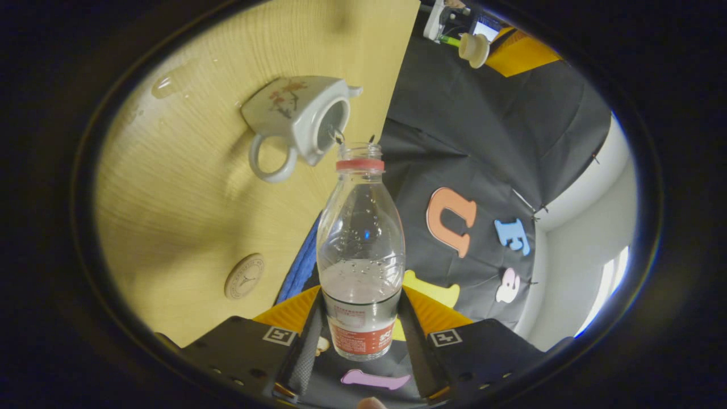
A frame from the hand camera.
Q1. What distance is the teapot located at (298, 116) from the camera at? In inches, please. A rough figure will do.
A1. About 5 in.

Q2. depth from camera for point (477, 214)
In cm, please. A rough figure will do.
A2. About 78 cm.

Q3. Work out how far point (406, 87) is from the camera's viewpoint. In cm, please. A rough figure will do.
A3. About 70 cm.

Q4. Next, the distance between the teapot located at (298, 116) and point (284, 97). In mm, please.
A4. About 32 mm.

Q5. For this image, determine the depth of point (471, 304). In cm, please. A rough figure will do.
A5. About 61 cm.

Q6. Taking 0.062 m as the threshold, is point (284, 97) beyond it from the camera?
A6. Yes.

